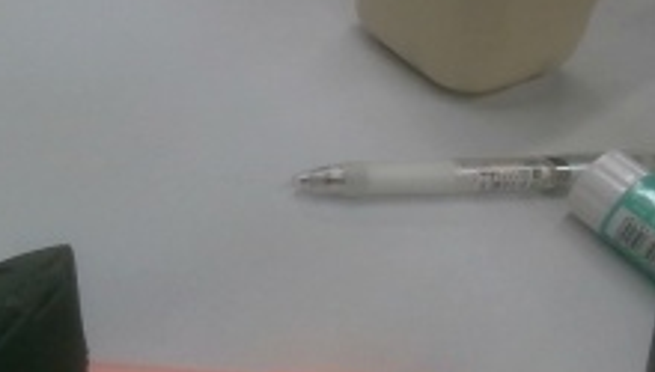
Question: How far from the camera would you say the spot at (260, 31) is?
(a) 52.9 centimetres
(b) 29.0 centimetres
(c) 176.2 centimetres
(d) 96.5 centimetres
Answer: b

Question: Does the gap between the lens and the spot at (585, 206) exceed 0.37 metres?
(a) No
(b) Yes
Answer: a

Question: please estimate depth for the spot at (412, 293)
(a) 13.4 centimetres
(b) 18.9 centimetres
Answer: b

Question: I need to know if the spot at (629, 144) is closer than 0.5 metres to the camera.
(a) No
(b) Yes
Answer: b

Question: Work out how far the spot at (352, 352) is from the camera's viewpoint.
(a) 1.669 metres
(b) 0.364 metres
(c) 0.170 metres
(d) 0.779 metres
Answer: c

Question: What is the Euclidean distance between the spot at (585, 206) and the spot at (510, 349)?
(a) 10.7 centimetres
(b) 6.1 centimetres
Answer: b

